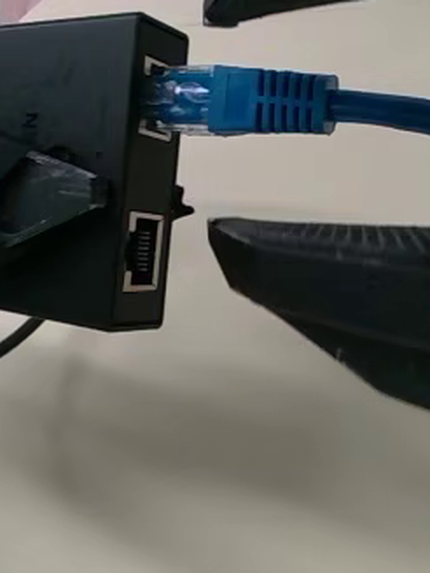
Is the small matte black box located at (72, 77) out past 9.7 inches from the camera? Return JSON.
{"value": false}
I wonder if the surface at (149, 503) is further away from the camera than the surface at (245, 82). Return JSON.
{"value": true}
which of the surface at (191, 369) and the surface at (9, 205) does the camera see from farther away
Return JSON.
{"value": "surface at (191, 369)"}
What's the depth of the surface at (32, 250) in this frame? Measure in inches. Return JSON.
{"value_in": 4.7}
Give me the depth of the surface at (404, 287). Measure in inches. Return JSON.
{"value_in": 2.5}
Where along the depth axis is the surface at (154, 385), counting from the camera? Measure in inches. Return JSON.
{"value_in": 11.0}
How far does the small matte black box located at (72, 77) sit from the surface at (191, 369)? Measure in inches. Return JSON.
{"value_in": 6.8}
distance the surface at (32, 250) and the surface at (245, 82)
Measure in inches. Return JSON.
{"value_in": 1.9}
